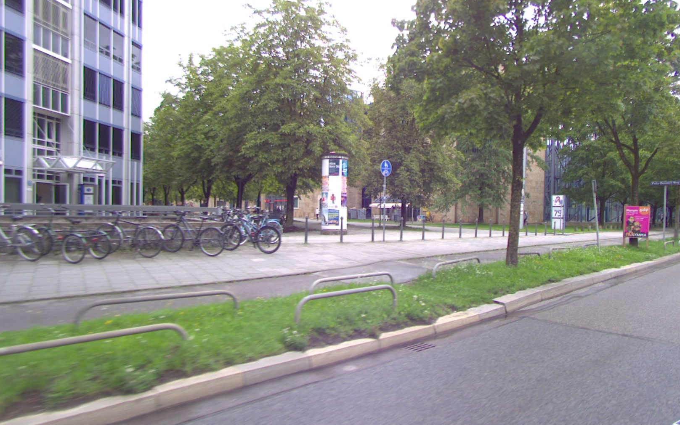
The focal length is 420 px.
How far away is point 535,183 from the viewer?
52026 millimetres

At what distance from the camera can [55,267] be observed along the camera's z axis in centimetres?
821

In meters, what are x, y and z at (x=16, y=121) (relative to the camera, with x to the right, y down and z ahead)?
(-16.95, -4.58, 22.46)

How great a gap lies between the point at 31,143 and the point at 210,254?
19.9 m

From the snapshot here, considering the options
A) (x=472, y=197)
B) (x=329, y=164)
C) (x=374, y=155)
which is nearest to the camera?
(x=329, y=164)

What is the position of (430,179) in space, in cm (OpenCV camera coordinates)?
(661, -228, 3039)

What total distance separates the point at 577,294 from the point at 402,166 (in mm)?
20619

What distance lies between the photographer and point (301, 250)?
12.0 meters

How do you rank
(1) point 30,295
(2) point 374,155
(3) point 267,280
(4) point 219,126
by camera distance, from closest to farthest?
1. (1) point 30,295
2. (3) point 267,280
3. (4) point 219,126
4. (2) point 374,155

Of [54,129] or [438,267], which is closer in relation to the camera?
[438,267]

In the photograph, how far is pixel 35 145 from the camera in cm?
2433

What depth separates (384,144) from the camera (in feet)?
98.1

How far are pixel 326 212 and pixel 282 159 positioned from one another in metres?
3.81

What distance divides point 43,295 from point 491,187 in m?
39.0

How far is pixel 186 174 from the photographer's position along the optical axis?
37.6 meters

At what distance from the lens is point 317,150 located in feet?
71.7

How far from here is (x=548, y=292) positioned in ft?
26.3

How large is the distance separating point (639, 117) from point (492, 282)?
40.5ft

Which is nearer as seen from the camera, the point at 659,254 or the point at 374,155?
the point at 659,254

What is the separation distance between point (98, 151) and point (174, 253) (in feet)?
67.4

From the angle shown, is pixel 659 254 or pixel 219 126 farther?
pixel 219 126

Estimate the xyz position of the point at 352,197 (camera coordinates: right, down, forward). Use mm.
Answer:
(1957, -2224, 62274)

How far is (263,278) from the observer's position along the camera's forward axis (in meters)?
8.27
